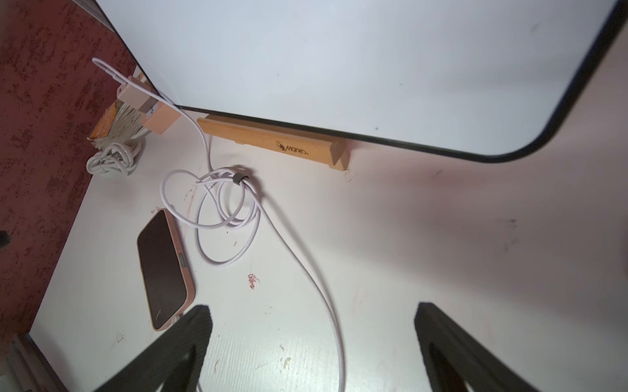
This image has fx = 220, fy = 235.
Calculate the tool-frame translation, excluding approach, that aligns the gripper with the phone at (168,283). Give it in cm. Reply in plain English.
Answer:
In the end effector's frame, pointing the fingers straight at the phone at (168,283) calls for a shift of 19.2 cm left and 14.6 cm down.
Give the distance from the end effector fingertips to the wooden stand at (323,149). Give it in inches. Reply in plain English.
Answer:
From the end effector fingertips to the wooden stand at (323,149) it is 4.7 in.
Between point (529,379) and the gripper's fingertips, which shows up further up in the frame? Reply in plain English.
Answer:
The gripper's fingertips are further up in the frame.
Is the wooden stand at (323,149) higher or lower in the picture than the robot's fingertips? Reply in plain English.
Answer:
In the picture, the wooden stand at (323,149) appears higher than the robot's fingertips.
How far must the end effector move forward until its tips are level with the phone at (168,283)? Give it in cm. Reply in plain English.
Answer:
The approach-axis offset between the TCP and the phone at (168,283) is 15.0 cm.
